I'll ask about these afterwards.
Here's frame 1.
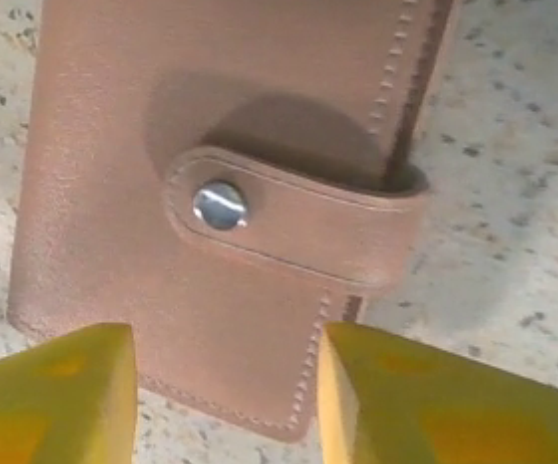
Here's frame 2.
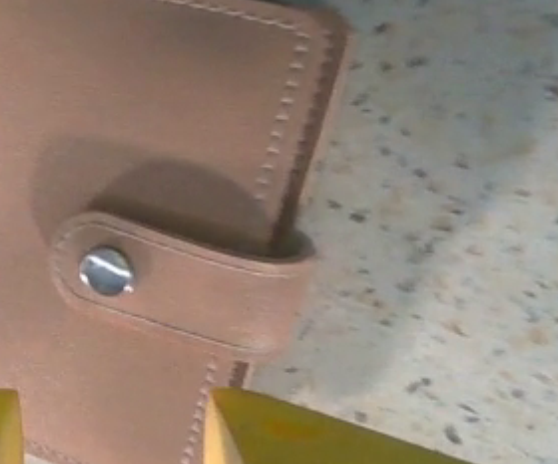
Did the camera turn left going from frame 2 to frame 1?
yes
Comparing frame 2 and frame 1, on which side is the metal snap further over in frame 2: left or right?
left
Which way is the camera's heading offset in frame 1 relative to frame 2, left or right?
left
